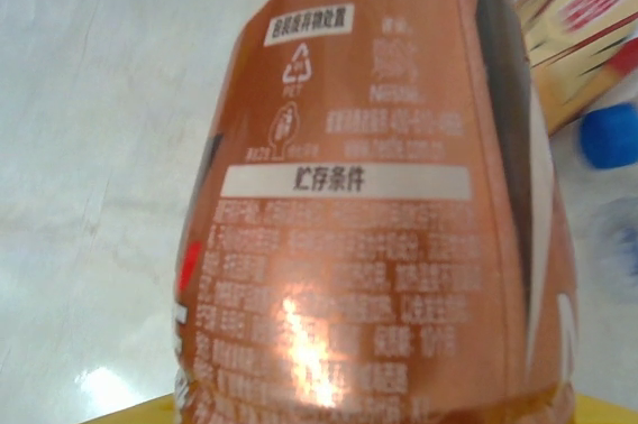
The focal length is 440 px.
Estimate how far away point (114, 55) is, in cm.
28.1
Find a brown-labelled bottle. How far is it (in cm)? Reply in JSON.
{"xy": [371, 247], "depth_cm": 5.3}
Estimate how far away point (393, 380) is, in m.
0.049
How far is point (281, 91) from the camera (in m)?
0.062
